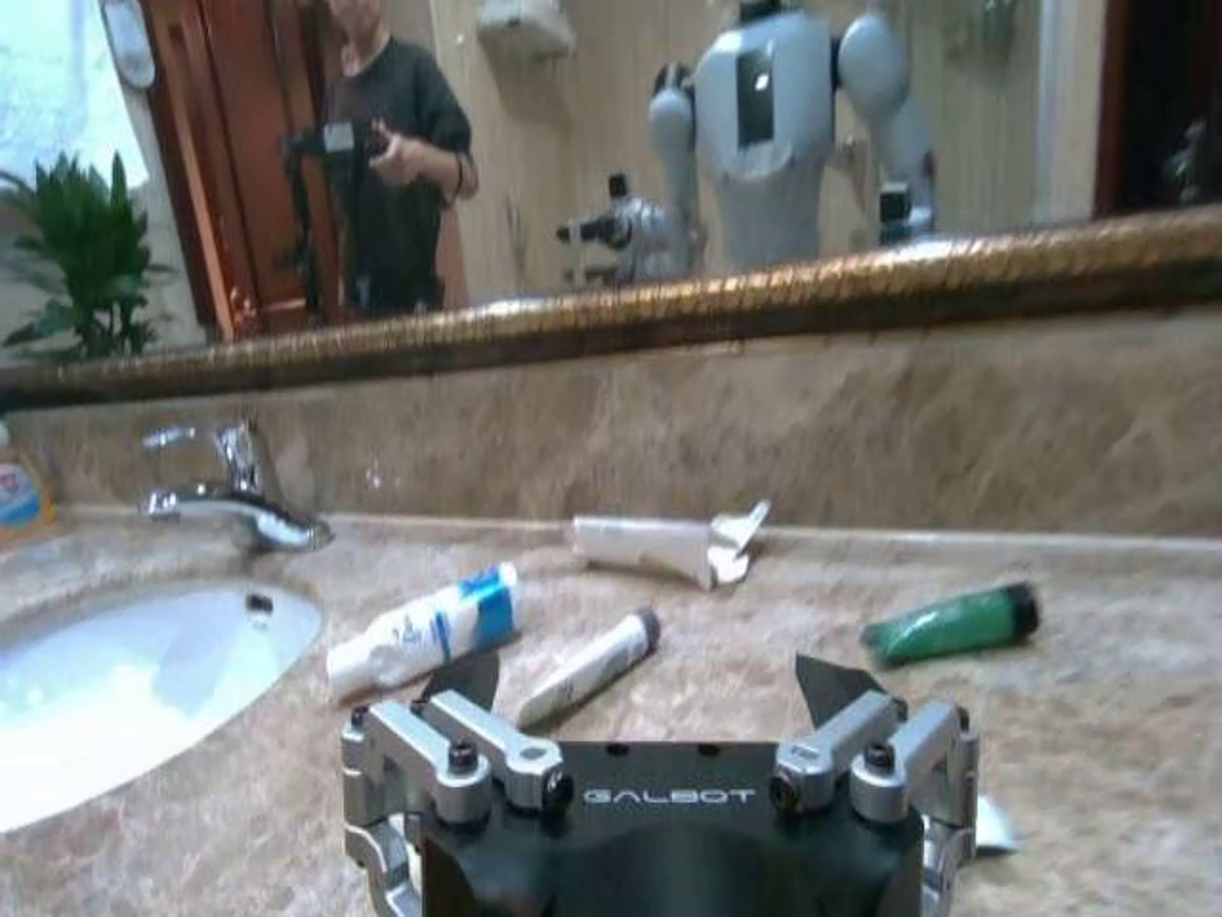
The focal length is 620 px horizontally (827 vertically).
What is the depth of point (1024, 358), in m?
0.467
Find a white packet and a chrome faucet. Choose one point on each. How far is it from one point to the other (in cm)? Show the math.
White packet: pixel (659, 547), depth ≈ 51.0 cm
Chrome faucet: pixel (222, 497), depth ≈ 67.2 cm
Offset in the image plane ≈ 46.2 cm
Depth offset = 67.2 − 51.0 = 16.2 cm
Straight-line distance = √(offset in the image plane² + depth offset²) = √(46.2² + 16.2²) = 49.0 cm
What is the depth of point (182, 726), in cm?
46.2
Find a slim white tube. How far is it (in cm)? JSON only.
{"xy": [589, 665], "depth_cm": 40.2}
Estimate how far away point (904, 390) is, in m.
0.504
